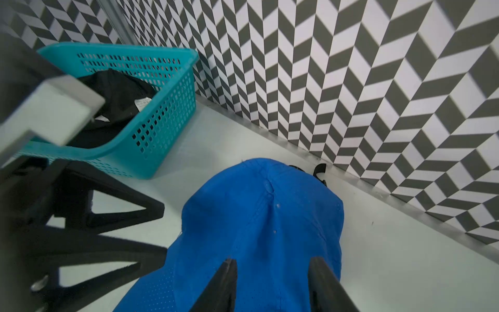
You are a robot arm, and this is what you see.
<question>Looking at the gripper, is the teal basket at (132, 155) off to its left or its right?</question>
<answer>Left.</answer>
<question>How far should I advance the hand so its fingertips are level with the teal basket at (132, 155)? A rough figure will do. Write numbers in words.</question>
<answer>Seven inches.</answer>
